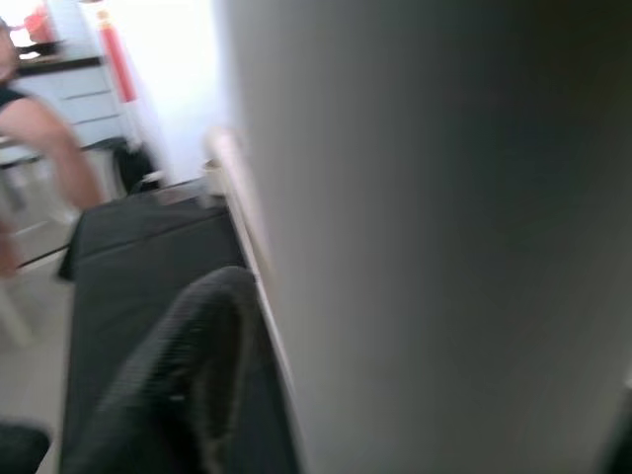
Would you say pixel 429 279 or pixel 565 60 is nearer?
pixel 565 60

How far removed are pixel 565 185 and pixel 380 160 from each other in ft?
0.135

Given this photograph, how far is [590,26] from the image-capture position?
71mm

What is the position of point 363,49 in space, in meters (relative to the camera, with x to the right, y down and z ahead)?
(0.011, -0.044, 0.095)

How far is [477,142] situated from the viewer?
0.087 meters

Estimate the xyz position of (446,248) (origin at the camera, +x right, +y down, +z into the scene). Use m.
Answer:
(0.033, 0.004, 0.101)

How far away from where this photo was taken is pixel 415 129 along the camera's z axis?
3.63 inches

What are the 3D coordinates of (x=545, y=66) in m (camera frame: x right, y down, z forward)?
(0.043, -0.032, 0.076)

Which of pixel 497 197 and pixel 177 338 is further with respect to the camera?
pixel 497 197

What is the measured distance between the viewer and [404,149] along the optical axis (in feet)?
0.316

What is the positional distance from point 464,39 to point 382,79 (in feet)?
0.124

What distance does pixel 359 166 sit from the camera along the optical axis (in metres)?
0.106

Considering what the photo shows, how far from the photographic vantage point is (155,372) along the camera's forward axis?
61 millimetres

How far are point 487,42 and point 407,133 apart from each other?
24 millimetres

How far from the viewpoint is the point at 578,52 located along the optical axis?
0.073m

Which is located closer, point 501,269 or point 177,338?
point 177,338

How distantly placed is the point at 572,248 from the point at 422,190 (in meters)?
0.036

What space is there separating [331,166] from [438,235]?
3.4cm

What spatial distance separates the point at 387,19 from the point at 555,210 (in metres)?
0.055

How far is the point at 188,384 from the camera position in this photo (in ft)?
0.200

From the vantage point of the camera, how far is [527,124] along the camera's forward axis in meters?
0.082
